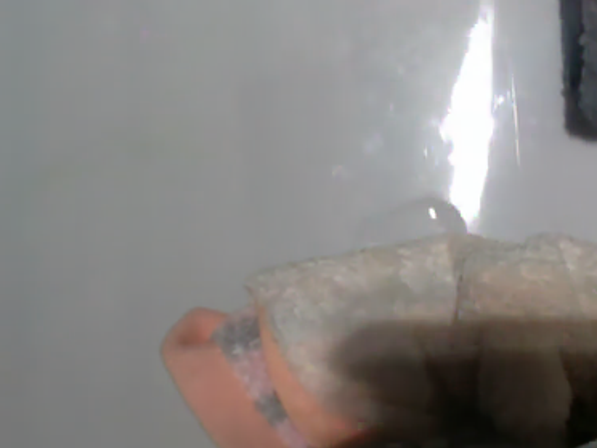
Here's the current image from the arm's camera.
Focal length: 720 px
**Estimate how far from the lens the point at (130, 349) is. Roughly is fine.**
approximately 29 centimeters

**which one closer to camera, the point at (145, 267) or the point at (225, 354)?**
the point at (225, 354)

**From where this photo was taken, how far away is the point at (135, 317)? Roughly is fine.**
approximately 29 centimeters

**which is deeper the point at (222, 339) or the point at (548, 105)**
the point at (548, 105)

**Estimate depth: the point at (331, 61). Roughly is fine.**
approximately 28 centimeters

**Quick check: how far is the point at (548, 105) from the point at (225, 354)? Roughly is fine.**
approximately 17 centimeters

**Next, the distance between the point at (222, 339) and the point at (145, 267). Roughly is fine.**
approximately 13 centimeters

